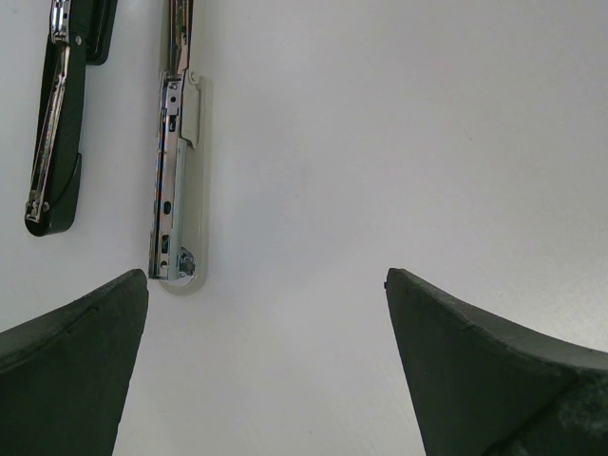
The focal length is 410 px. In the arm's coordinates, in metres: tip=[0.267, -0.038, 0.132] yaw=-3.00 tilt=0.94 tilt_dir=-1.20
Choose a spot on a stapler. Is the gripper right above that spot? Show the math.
Stapler: at (77, 47)
Where the gripper would land: (324, 261)
Offset right in the image ≈ -0.171 m
Offset up in the image ≈ 0.152 m
Image right, in the arm's axes = (cos(yaw), sin(yaw)) = (cos(-3.00), sin(-3.00)) = (-0.990, -0.141)
Image up, in the arm's axes = (-sin(yaw), cos(yaw)) = (0.141, -0.990)
Move = offset right × image right + offset up × image up = -0.171 × (-0.990, -0.141) + 0.152 × (0.141, -0.990) = (0.191, -0.126) m
Target = tip + move = (0.267, -0.038) + (0.191, -0.126) = (0.458, -0.164) m
Distance to move = √(0.191² + (-0.126)²) = 0.229 m
Lined up (within 0.02 m)? 0.229 ≥ 0.02, so no
